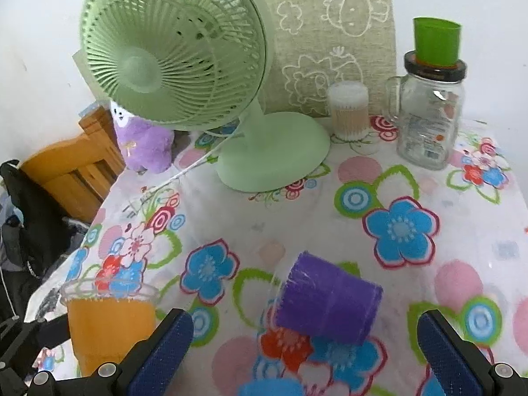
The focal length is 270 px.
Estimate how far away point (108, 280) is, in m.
0.32
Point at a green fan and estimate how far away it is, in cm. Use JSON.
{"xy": [201, 78], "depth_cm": 18.7}
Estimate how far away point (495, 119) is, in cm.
36.6
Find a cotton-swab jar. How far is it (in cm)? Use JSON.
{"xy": [348, 110], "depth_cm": 33.7}
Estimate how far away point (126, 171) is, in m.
0.48
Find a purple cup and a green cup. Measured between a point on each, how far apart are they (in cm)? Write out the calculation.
Purple cup: pixel (329, 298), depth: about 19.3 cm
Green cup: pixel (435, 40), depth: about 19.5 cm
Gap across the image: about 26.4 cm
Depth gap = 19.5 - 19.3 = 0.2 cm
Straight-line distance = sqrt(gap across the image^2 + depth gap^2) = sqrt(26.4^2 + 0.2^2) = 26.4 cm
